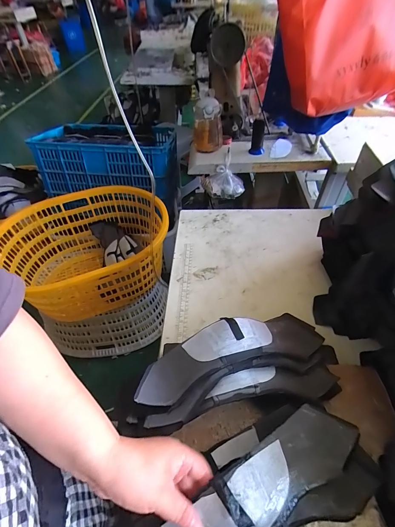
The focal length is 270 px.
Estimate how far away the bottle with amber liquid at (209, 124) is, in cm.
101.5
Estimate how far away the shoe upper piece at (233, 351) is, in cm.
42.2
